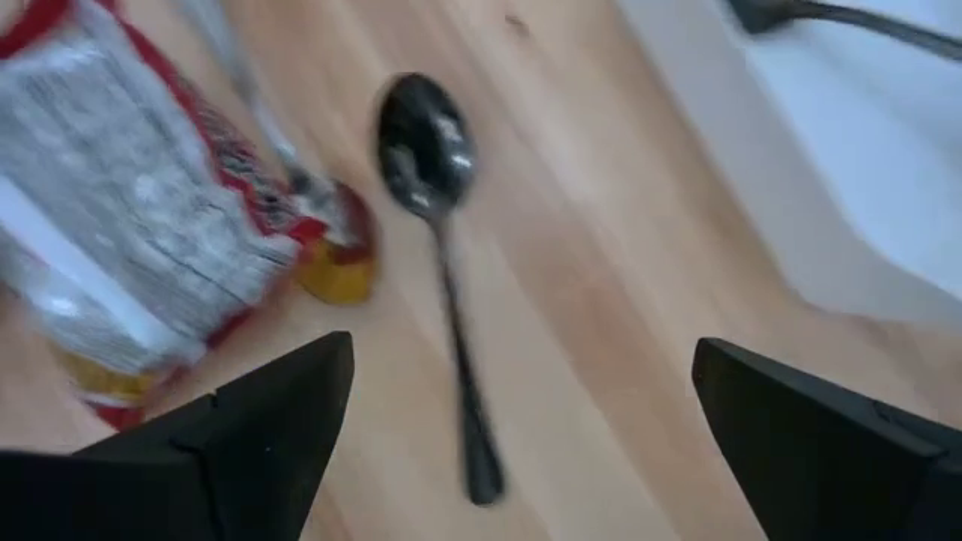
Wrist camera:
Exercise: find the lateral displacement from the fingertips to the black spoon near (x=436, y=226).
left: 0.029 metres
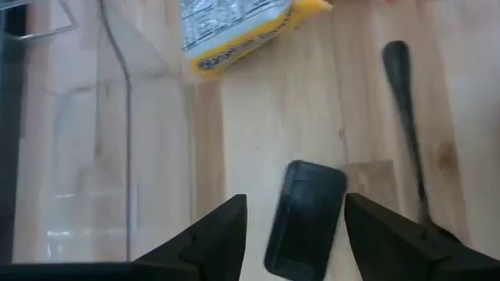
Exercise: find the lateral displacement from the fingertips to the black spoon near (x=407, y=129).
right: 0.088 metres
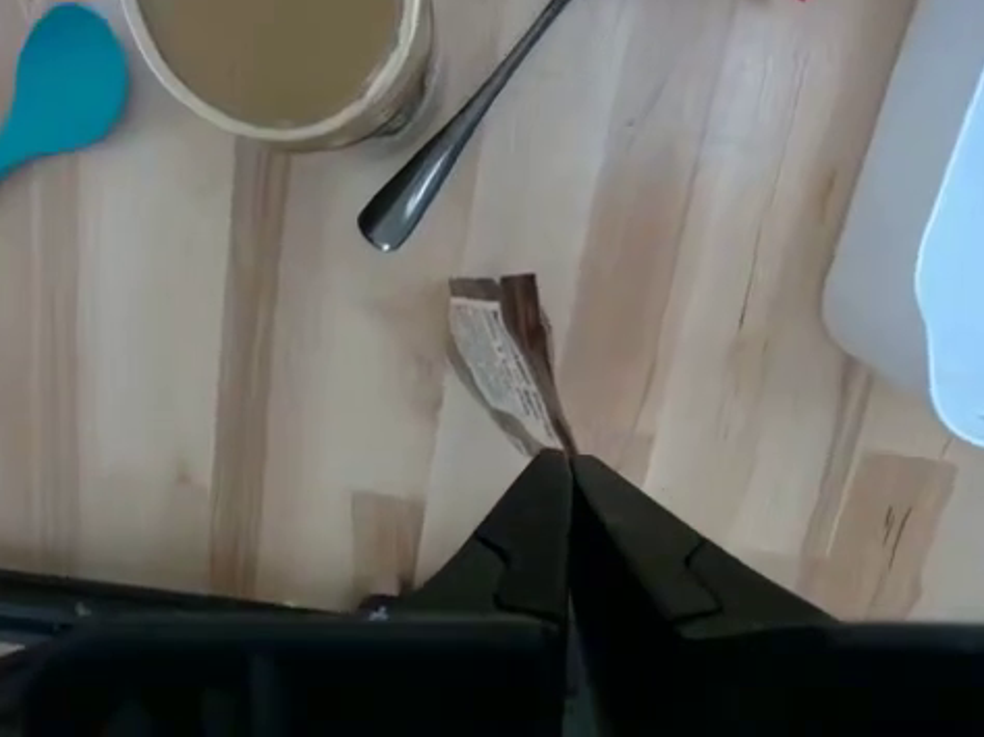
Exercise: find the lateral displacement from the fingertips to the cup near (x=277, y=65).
left: 0.056 metres
